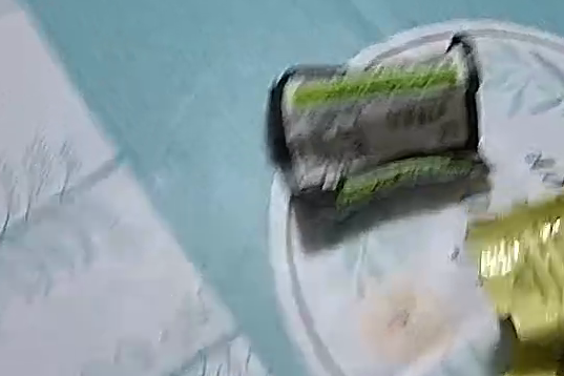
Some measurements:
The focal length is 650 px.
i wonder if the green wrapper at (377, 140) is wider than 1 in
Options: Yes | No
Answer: Yes
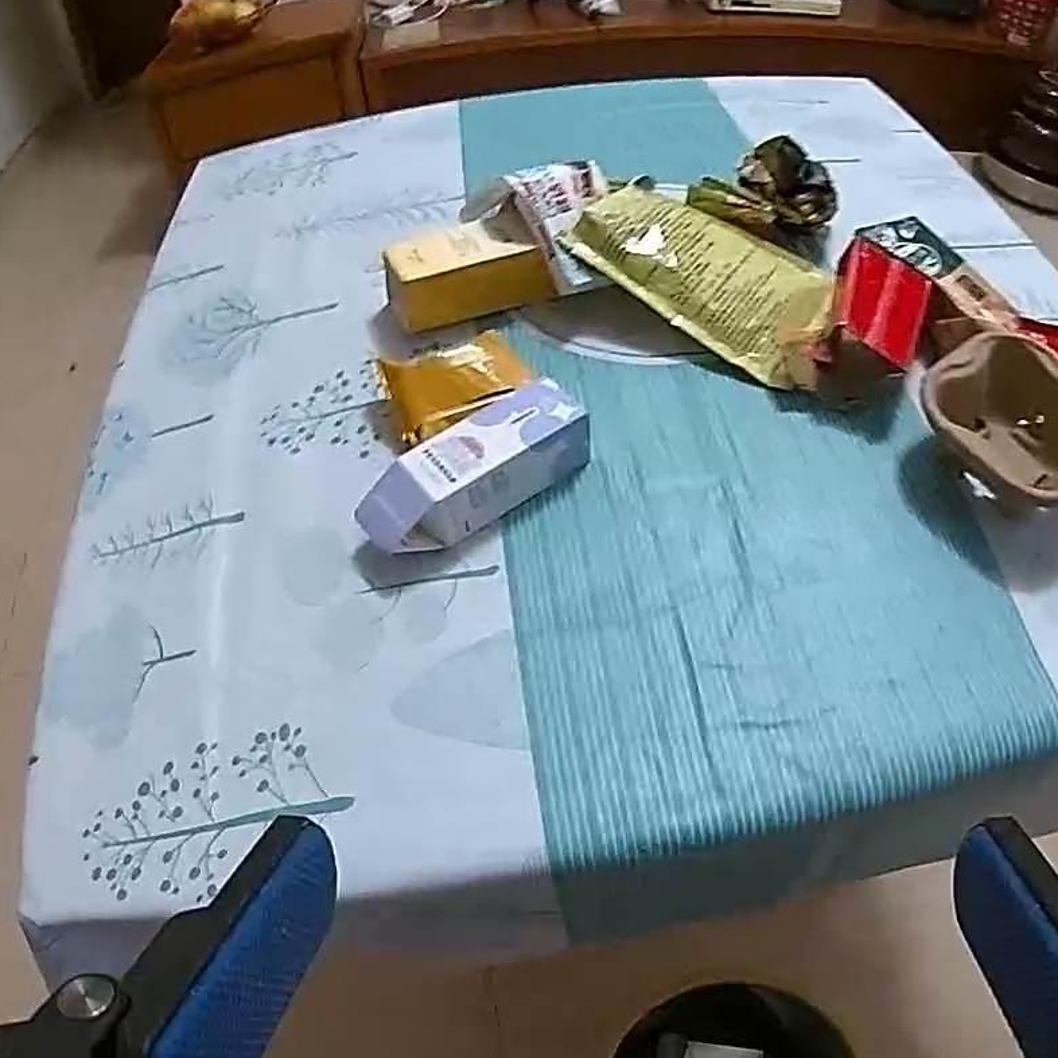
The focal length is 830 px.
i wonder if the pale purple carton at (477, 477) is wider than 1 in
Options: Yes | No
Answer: Yes
